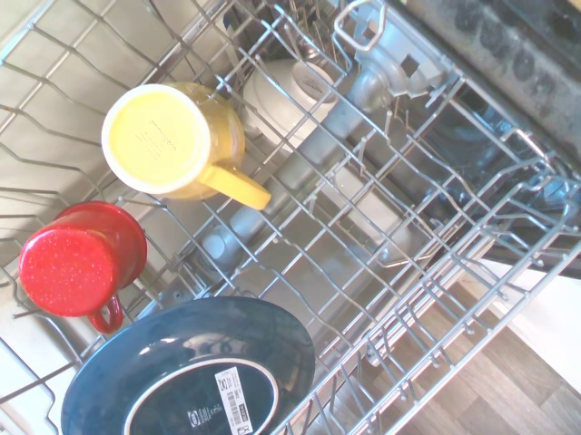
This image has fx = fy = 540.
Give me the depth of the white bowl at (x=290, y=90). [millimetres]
It's roughly 522 millimetres from the lens.

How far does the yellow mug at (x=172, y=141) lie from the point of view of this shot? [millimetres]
The yellow mug at (x=172, y=141) sits about 407 millimetres away.

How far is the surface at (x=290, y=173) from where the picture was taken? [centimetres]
Looks like 51.7 centimetres.

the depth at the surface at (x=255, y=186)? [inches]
Roughly 18.7 inches from the viewpoint.

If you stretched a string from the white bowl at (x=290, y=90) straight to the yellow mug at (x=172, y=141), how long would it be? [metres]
I'd say 0.158 metres.

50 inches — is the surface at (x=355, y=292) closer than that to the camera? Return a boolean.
true

